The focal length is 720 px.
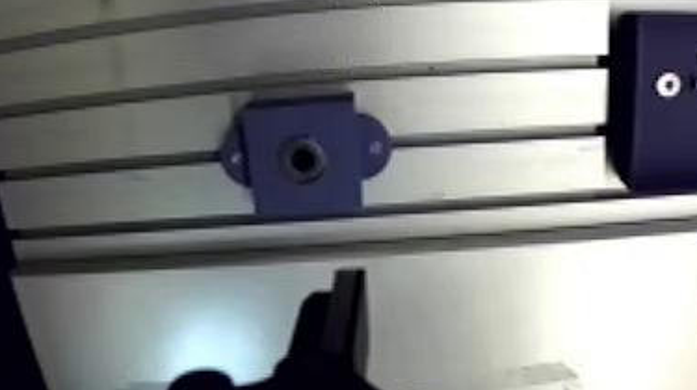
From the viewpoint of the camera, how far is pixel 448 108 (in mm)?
486

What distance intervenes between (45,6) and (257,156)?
0.194 m

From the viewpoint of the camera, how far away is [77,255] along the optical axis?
0.540m

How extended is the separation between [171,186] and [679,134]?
0.373 m

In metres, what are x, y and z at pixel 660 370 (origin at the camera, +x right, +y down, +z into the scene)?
(0.259, 0.148, 0.542)

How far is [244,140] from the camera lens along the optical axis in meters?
0.490

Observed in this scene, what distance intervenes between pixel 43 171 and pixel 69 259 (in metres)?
0.073

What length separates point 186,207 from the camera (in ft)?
1.708

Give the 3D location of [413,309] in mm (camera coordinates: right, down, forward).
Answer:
(48, 86, 530)

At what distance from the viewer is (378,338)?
54.1 cm

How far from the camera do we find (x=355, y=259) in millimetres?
517

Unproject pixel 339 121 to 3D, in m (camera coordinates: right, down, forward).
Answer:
(-0.006, -0.048, 0.468)

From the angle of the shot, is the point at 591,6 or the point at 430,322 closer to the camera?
the point at 591,6

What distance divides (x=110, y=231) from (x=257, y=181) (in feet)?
0.454

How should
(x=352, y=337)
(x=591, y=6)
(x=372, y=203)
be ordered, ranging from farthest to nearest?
(x=372, y=203), (x=591, y=6), (x=352, y=337)

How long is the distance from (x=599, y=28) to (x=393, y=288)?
0.785 ft

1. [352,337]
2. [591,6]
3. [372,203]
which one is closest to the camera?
[352,337]

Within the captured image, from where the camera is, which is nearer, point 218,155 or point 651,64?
point 651,64

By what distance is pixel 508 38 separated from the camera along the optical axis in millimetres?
467

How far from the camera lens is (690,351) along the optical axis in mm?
535

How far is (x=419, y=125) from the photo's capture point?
49.1 cm

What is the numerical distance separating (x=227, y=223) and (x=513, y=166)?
21.4 centimetres
